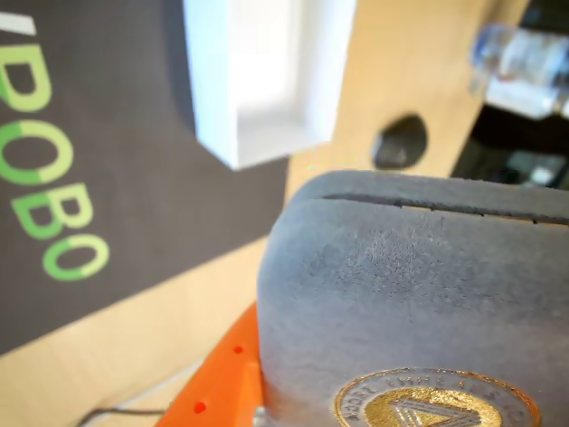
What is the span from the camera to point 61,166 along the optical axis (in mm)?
182

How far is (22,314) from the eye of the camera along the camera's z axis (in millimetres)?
214

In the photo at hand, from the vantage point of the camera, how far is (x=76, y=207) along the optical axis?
201 mm

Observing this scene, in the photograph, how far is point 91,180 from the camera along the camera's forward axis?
0.198m

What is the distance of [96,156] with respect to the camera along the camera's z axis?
0.631 feet

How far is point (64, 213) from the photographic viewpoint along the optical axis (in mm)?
198
